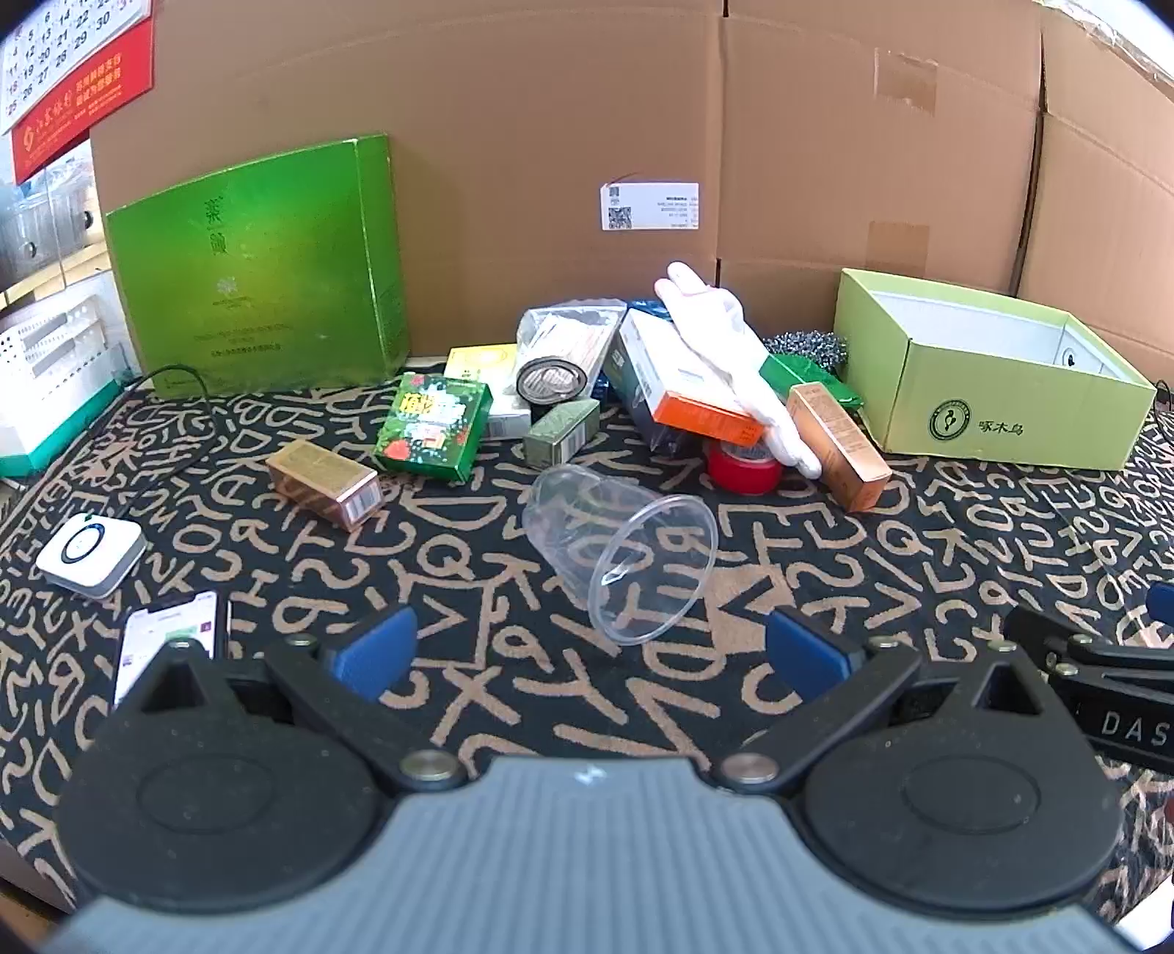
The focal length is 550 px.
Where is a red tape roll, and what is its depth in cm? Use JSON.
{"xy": [742, 467], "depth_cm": 31.5}
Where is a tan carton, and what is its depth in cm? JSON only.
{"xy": [841, 448], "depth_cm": 29.8}
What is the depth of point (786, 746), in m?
0.064
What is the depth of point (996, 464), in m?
0.346
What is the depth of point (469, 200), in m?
0.413
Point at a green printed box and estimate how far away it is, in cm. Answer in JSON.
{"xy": [434, 430], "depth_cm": 32.7}
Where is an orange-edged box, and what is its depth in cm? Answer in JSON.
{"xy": [690, 397], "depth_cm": 29.4}
